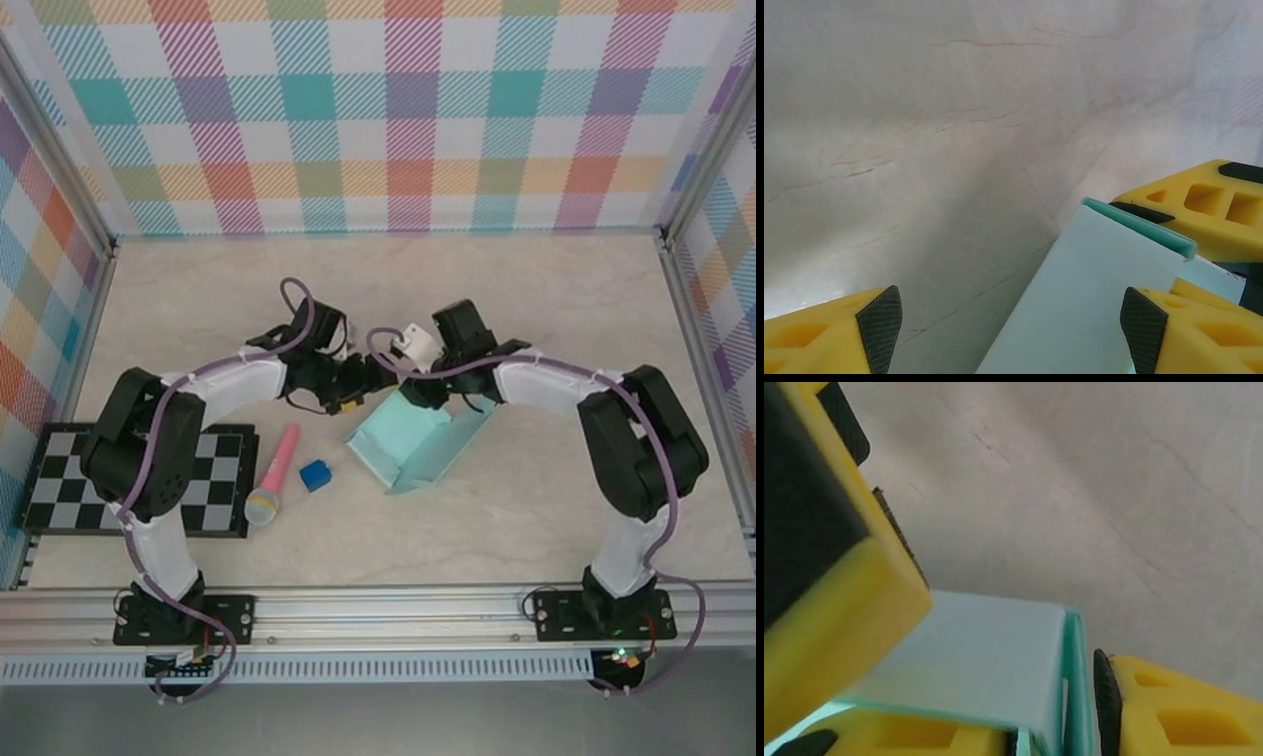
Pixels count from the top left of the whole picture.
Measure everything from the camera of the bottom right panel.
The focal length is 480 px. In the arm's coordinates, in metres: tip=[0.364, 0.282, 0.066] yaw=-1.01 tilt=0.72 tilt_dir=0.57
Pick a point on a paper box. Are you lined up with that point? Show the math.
Paper box: at (987, 660)
Spot straight below the gripper: (1059, 681)
Offset right in the image ≈ -0.011 m
Offset up in the image ≈ 0.005 m
Image right, in the arm's axes = (cos(yaw), sin(yaw)) = (cos(-1.01), sin(-1.01)) = (0.532, -0.847)
Image up, in the arm's axes = (-sin(yaw), cos(yaw)) = (0.847, 0.532)
Move = offset right * image right + offset up * image up = -0.011 * (0.532, -0.847) + 0.005 * (0.847, 0.532) = (-0.002, 0.012) m
Target = tip + move = (0.364, 0.282) + (-0.002, 0.012) = (0.362, 0.294) m
Distance to move = sqrt((-0.002)^2 + 0.012^2) = 0.012 m
Lined up (within 0.02 m)? 0.012 < 0.02, so yes
